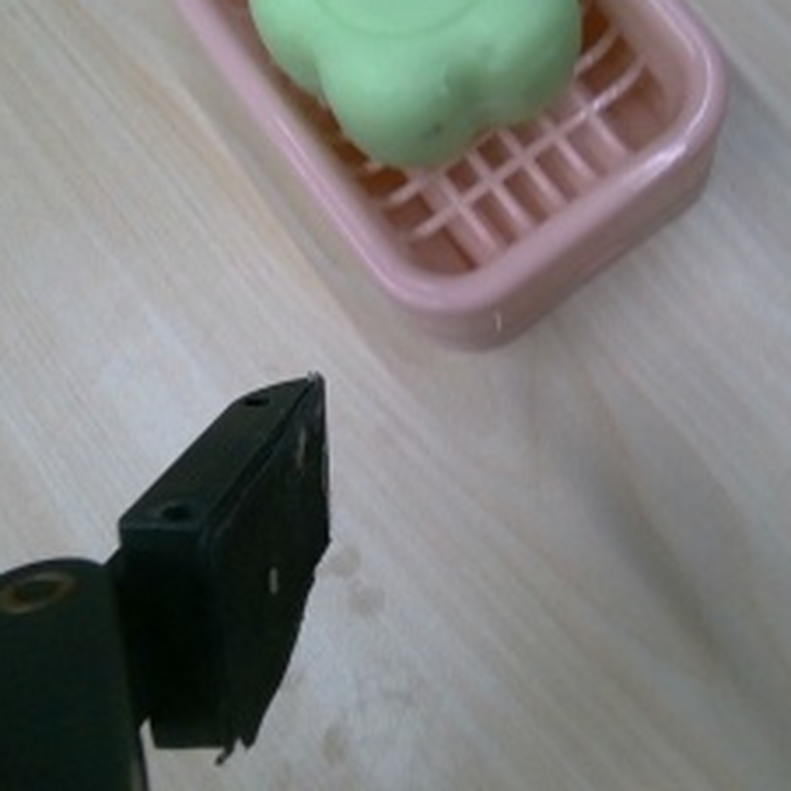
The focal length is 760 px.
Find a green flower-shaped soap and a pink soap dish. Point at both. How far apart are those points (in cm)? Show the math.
Green flower-shaped soap: at (428, 36), depth ≈ 13.7 cm
Pink soap dish: at (477, 236), depth ≈ 17.0 cm
Offset in the image plane ≈ 3.2 cm
Depth offset = 17.0 - 13.7 = 3.3 cm
Total distance = √(offset in the image plane² + depth offset²) = √(3.2² + 3.3²) = 4.6 cm
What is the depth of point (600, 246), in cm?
16.3
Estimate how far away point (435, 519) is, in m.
0.177
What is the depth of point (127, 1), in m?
0.204
